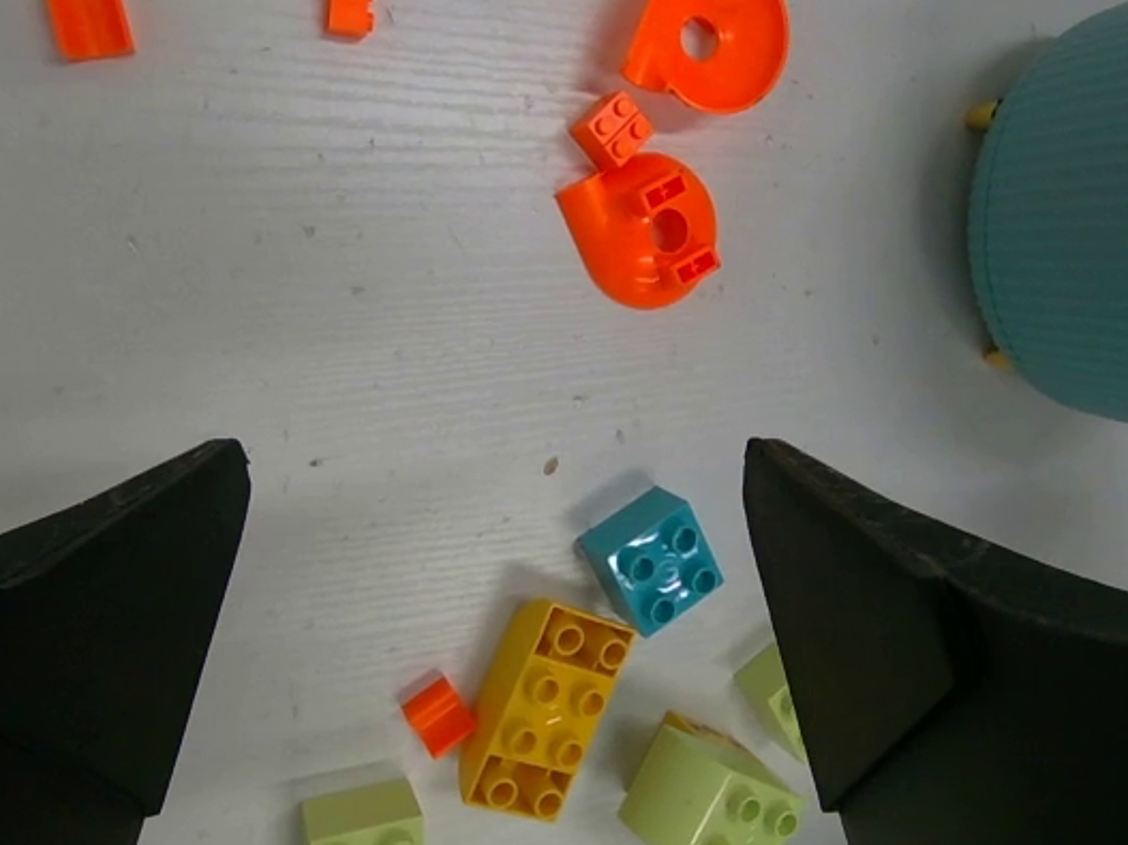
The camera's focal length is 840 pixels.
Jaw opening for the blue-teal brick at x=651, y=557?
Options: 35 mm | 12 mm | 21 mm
35 mm
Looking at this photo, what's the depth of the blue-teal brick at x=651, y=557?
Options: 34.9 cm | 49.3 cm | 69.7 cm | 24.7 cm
24.7 cm
